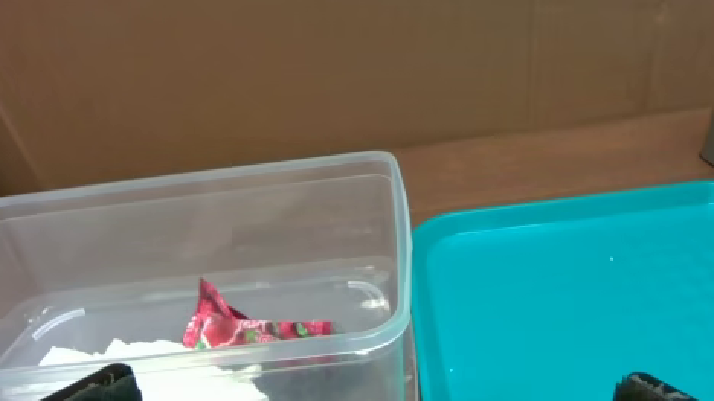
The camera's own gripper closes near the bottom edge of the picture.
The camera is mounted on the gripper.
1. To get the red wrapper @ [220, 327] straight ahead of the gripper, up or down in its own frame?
Down.
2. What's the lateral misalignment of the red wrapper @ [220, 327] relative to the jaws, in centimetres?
Left 10.6 cm.
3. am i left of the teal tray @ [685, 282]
Yes.
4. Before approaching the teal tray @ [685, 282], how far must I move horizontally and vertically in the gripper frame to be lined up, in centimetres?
Right 21.2 cm, down 11.9 cm.
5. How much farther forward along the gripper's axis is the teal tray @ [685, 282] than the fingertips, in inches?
About 8.5 in.
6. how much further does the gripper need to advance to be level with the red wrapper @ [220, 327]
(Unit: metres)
About 0.191 m.
